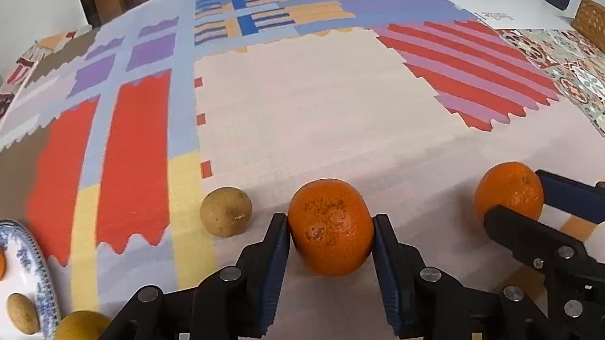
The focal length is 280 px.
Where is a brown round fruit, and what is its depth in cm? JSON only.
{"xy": [226, 211], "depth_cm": 12.7}
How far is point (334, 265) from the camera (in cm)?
10.2
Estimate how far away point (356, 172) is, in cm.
17.1
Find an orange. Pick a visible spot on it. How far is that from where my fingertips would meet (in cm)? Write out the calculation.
Where the fingertips would meet: pixel (329, 224), depth ≈ 13.1 cm
Orange: pixel (331, 227), depth ≈ 10.0 cm
Forward = object depth - fingertip depth = 10.0 - 13.1 = -3.1 cm
Right of the fingertips ≈ 0.1 cm
Down from the fingertips ≈ -0.7 cm
Total distance = √(forward² + right² + down²) = √((-3.1)² + 0.1² + (-0.7)²) = 3.2 cm
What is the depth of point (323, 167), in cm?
17.3
